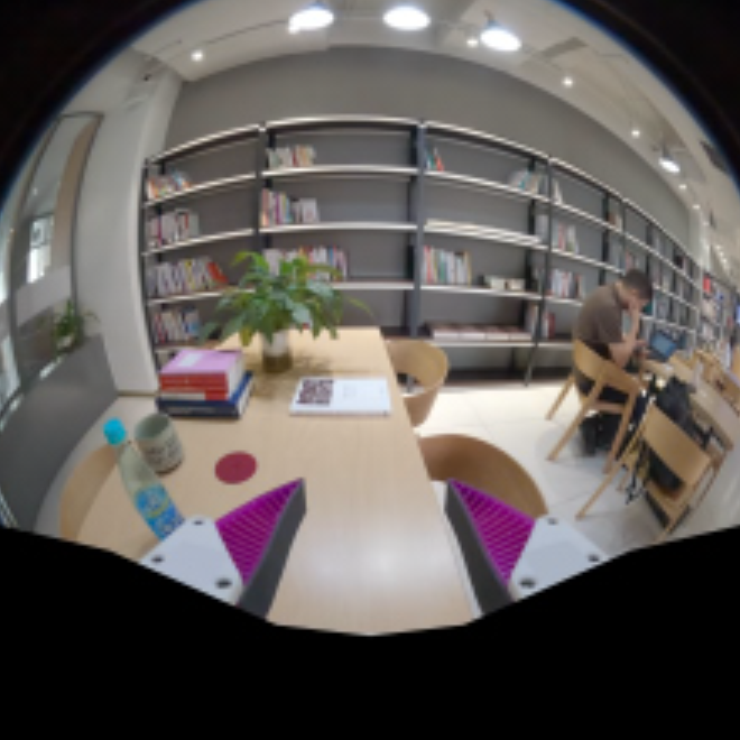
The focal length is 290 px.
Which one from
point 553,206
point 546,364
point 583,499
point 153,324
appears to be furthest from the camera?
point 546,364

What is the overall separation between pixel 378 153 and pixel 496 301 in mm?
1584

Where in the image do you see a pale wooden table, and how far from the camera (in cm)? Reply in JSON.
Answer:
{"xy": [358, 465], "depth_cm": 53.7}

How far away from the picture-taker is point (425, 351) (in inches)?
46.09

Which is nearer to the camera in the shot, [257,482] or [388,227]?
[257,482]

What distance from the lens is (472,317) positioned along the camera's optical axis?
7.924 ft

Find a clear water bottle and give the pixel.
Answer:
(146, 479)

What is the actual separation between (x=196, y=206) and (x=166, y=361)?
1.433 m

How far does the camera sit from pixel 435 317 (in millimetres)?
2398

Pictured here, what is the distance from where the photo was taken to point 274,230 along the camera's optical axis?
1.742 m

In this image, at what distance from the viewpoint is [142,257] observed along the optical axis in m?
1.673

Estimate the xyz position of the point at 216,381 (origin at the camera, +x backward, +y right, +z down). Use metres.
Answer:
(-0.627, -0.360, 0.028)

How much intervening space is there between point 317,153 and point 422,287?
1331mm

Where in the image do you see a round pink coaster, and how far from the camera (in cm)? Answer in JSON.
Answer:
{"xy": [233, 469], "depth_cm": 50.1}

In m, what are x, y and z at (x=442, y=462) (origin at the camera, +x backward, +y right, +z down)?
(-0.676, 0.175, 0.224)

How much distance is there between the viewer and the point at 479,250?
2150 millimetres

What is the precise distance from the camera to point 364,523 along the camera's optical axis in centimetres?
41.8

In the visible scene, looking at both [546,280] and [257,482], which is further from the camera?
[546,280]

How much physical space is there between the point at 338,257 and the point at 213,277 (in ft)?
3.174

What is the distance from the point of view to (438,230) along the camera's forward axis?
6.015 ft
